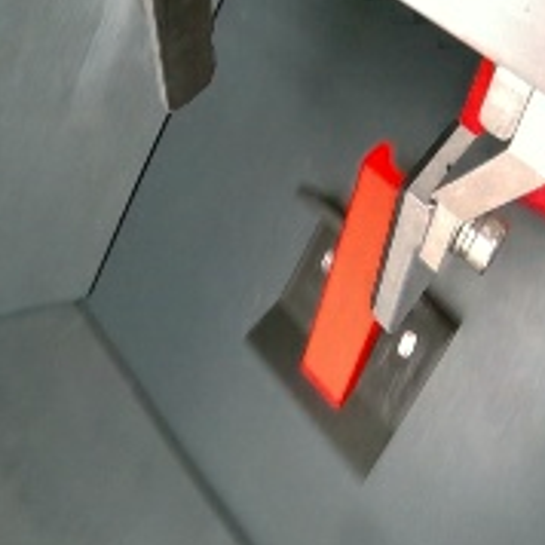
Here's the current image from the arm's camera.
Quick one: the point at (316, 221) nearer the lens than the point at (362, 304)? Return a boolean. false
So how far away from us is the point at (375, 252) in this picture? ~280 mm
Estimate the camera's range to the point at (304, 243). ~396 mm
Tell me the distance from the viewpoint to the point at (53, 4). ~398 mm
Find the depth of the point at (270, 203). ~409 mm
